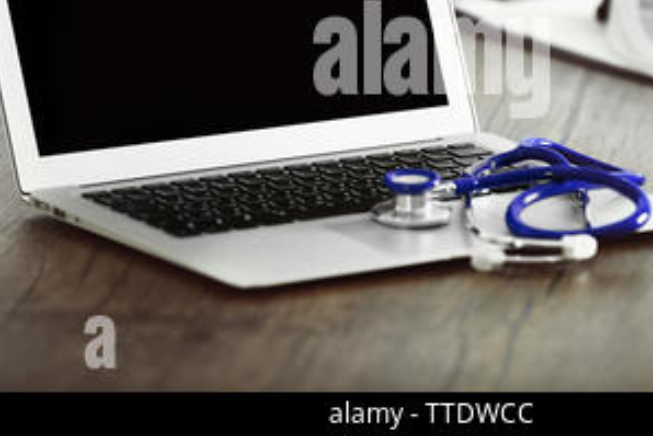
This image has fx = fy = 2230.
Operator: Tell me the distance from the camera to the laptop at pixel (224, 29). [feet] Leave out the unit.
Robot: 4.5
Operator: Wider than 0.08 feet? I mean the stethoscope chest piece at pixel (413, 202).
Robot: yes
